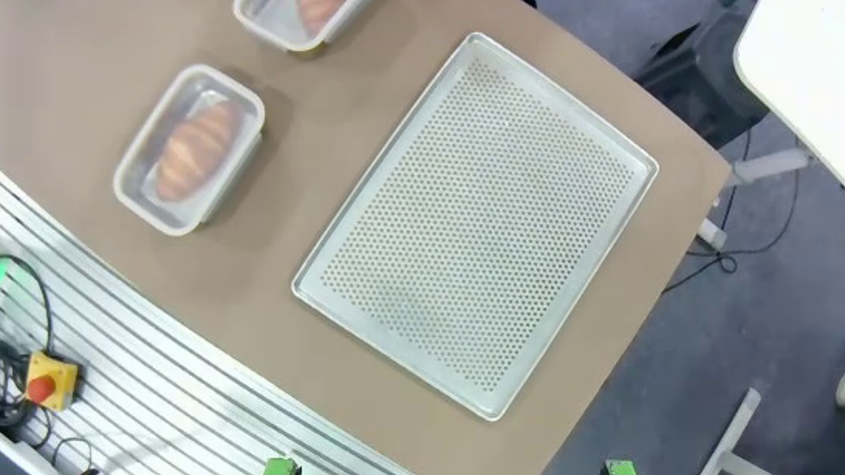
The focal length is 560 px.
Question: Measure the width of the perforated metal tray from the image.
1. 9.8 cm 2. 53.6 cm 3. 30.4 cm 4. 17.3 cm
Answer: 3.

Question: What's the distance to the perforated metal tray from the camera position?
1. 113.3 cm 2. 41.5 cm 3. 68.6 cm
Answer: 3.

